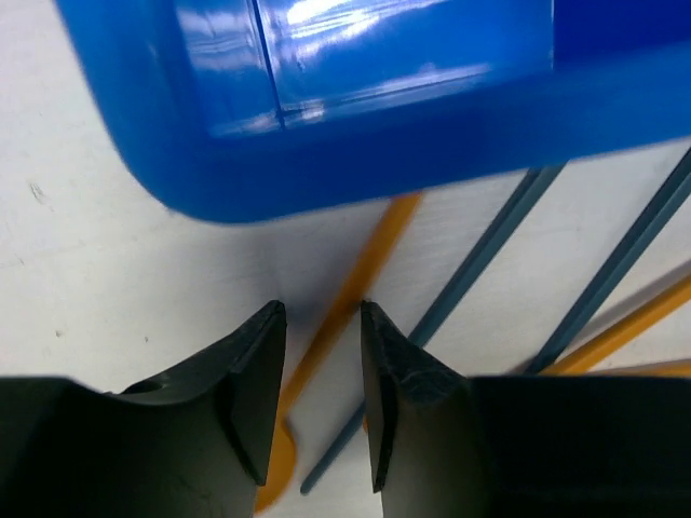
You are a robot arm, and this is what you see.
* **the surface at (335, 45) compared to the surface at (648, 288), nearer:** The surface at (335, 45).
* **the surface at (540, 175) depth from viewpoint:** 13.5 centimetres.
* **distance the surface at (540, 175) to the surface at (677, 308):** 7.3 centimetres.
